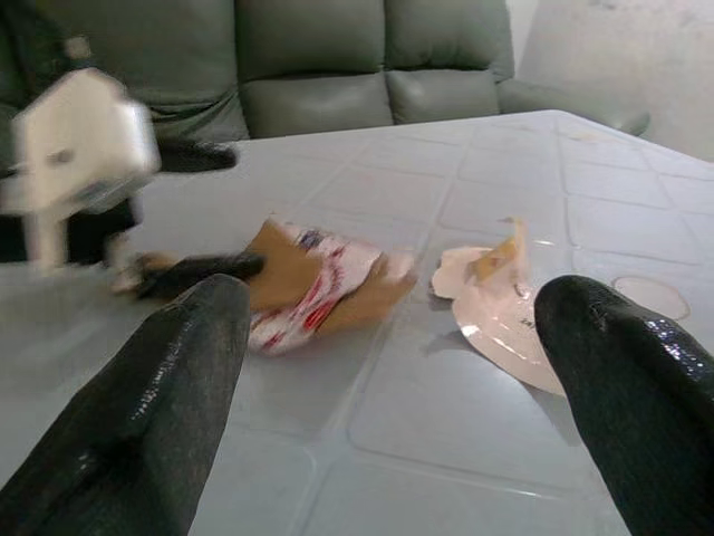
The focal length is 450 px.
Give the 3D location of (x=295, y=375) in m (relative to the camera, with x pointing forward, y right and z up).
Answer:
(0.224, -0.030, -0.056)

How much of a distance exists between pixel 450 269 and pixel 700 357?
0.829ft

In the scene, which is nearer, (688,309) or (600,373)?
(600,373)

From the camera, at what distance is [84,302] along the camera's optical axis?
0.825 ft

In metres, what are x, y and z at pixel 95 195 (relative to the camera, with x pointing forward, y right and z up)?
(0.187, -0.108, 0.027)

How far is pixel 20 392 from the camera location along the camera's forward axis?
0.201m

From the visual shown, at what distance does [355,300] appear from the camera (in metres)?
0.272

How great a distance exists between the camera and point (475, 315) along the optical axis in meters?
0.277

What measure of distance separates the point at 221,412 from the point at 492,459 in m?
0.151

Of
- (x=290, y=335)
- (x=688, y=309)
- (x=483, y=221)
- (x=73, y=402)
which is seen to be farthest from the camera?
(x=483, y=221)

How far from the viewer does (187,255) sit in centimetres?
29.8

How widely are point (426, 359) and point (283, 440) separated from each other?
8.9 cm

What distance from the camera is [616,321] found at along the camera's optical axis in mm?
76

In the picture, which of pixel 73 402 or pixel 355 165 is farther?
pixel 355 165

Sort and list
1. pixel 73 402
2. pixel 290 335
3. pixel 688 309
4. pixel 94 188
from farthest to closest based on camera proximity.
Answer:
pixel 688 309
pixel 290 335
pixel 94 188
pixel 73 402

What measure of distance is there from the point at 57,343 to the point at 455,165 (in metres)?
0.415

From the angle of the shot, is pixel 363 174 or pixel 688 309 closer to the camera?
pixel 688 309

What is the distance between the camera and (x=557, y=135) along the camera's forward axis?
0.680 m

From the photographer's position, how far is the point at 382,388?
0.224 meters

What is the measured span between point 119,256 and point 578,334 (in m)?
0.254

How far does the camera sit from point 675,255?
14.76 inches

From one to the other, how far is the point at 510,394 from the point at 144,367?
20.3 cm

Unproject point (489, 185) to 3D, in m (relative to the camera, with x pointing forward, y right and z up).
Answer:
(0.470, 0.140, 0.079)
